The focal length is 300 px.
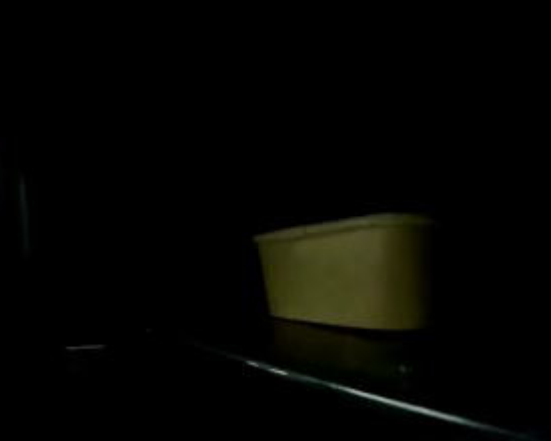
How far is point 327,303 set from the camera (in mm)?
127

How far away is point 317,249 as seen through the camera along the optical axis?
0.13 meters

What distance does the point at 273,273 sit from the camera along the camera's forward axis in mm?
151

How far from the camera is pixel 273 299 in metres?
0.15

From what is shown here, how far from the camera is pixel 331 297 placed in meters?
0.12

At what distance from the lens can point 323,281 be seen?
0.13 m

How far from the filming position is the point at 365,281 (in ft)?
0.38

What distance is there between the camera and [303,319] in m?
0.14

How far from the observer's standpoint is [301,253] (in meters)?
0.14
